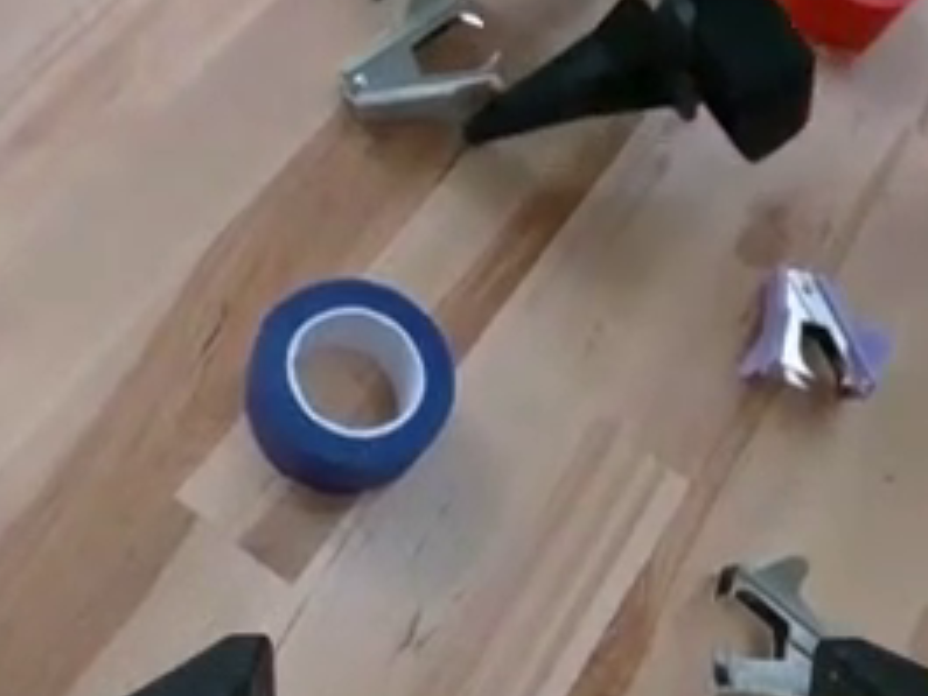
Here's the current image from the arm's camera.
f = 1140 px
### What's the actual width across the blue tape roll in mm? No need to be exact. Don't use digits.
sixty-two millimetres

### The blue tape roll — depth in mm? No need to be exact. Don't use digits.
three hundred forty-five millimetres

